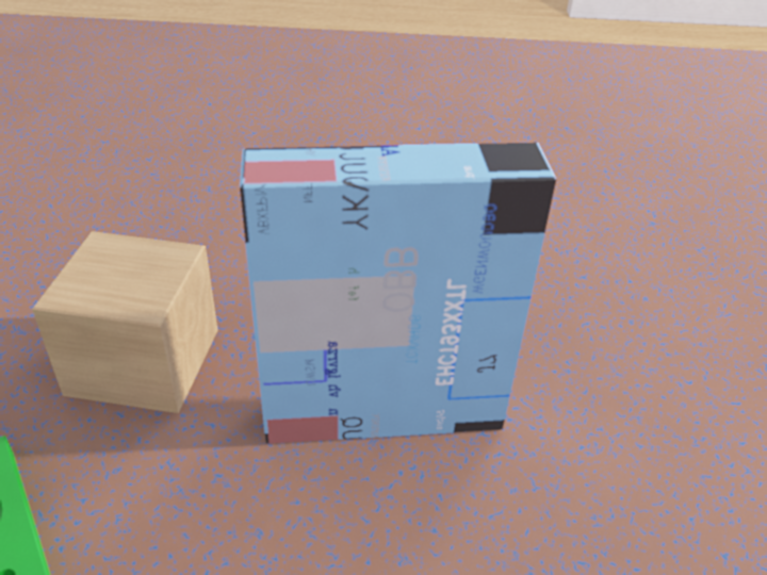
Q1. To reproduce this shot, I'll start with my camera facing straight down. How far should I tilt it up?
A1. 49°

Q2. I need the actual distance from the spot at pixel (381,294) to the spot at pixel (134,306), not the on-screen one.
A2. 9.2 centimetres

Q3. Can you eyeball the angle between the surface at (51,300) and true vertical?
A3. 90°

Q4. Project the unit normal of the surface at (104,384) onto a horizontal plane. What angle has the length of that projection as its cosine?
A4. 0°

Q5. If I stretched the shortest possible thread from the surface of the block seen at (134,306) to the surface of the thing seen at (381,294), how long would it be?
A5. 3.1 centimetres

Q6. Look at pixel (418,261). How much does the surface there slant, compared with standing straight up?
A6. 0°

